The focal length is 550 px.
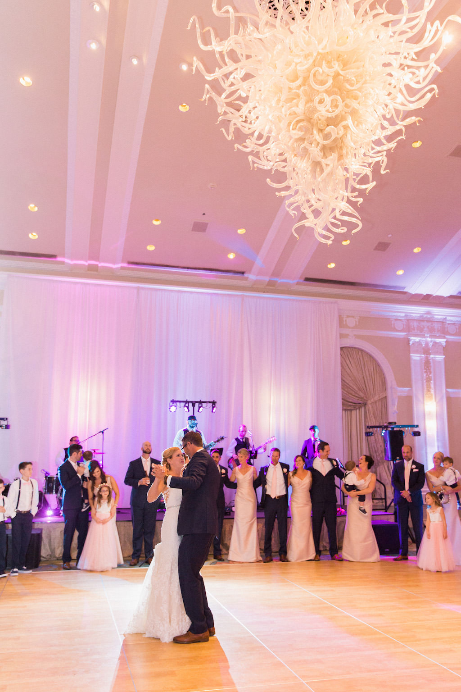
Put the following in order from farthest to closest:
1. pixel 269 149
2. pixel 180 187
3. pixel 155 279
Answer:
1. pixel 155 279
2. pixel 180 187
3. pixel 269 149

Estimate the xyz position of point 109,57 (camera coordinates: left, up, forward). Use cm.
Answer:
(149, 356, 684)

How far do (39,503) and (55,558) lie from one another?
1.39 meters

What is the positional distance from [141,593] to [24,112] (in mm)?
6156

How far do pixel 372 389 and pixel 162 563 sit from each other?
827cm

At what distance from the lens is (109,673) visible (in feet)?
11.9

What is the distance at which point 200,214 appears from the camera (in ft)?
30.6

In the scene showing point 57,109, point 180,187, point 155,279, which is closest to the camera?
point 57,109

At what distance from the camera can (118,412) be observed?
9.94 meters

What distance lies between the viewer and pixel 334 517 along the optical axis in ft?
26.8

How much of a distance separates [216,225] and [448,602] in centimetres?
661

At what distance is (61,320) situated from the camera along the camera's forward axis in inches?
394

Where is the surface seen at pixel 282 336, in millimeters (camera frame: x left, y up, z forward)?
(-1053, 185, 11141)

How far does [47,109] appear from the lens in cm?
729

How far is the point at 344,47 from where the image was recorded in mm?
3285

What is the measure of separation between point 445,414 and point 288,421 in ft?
11.9

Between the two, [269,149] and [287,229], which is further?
[287,229]

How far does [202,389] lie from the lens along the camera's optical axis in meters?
10.5

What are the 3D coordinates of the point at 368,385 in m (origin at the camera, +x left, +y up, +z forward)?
(-2.92, -0.84, 11.70)

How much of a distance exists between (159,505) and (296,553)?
82.4 inches

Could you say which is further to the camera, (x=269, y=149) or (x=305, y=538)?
(x=305, y=538)

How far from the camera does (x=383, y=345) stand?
1194 cm
